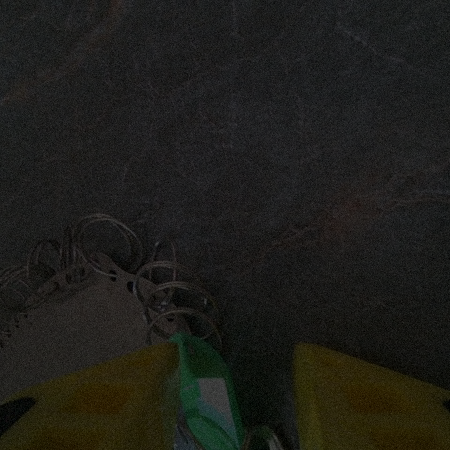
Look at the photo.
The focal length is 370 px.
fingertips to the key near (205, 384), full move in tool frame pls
Left: 0.3 inches / down: 0.5 inches / forward: 0.1 inches

